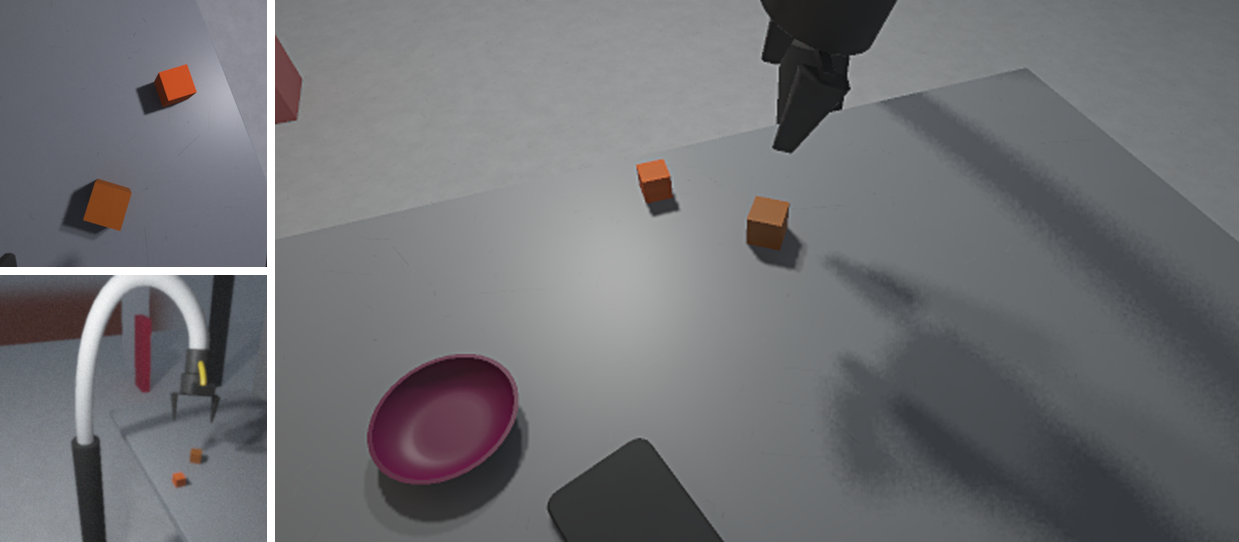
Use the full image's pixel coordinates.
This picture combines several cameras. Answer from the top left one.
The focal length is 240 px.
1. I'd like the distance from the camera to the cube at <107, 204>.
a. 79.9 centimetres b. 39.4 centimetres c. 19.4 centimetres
c
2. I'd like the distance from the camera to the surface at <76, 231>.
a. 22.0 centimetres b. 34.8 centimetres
a
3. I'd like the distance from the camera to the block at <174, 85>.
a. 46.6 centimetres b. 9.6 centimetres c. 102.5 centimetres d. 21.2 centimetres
d
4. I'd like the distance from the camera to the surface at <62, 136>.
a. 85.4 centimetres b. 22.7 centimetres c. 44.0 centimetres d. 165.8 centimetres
b
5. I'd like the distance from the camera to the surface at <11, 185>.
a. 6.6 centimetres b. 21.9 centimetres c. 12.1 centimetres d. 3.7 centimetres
b
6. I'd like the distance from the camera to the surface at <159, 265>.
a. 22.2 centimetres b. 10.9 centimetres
a
